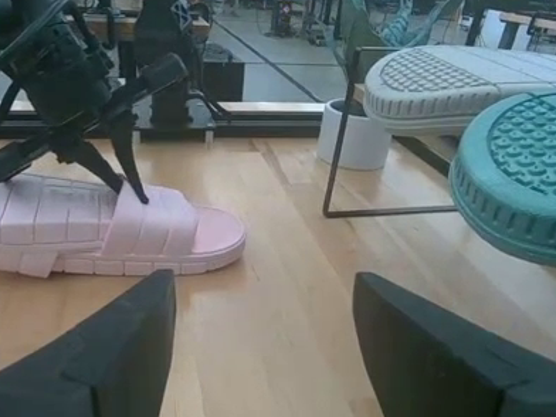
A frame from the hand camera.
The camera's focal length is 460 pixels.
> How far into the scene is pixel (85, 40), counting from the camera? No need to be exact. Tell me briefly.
It's about 0.35 metres away.
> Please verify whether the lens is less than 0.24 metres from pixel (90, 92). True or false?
False
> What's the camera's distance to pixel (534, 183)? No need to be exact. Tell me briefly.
Pixel (534, 183) sits about 0.14 metres away.
